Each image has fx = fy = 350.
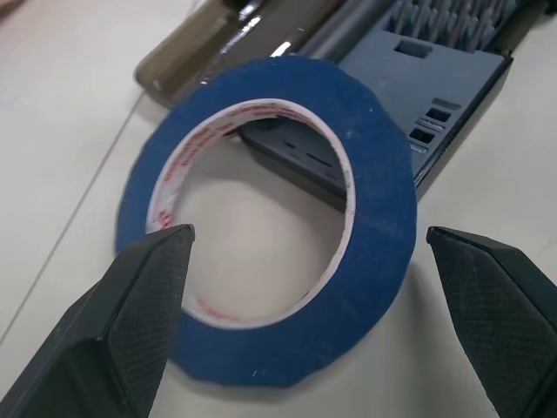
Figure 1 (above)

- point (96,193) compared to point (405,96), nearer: Point (405,96).
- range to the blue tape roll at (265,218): 14.4 cm.
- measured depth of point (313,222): 13.4 cm.
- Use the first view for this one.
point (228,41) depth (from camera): 18.2 cm.
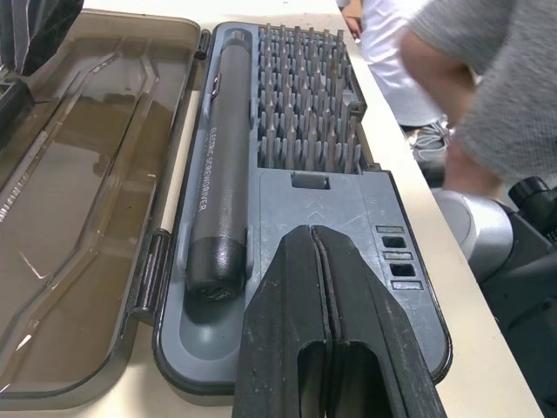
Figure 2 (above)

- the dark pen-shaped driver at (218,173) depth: 12.3 cm.
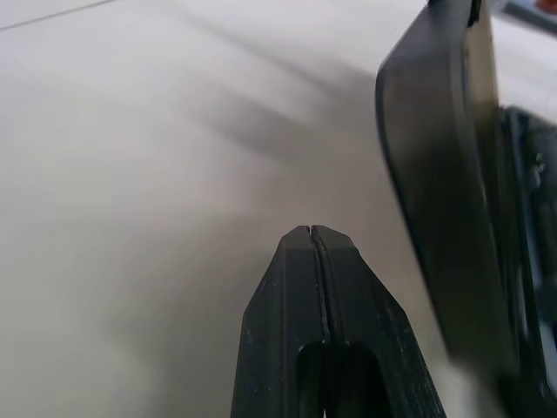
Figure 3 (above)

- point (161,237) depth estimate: 10.5 cm.
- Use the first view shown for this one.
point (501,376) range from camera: 6.9 cm.
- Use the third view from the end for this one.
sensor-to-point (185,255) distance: 9.6 cm.
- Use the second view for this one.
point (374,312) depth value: 6.2 cm.
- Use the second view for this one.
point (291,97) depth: 17.1 cm.
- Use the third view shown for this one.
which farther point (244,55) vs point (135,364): Point (244,55).
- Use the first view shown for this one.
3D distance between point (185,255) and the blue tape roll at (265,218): 5.3 cm.
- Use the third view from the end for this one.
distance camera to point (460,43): 13.5 cm.
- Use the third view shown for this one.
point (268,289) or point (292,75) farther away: Point (292,75).
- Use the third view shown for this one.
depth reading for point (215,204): 11.8 cm.
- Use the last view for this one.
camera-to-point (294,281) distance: 6.6 cm.
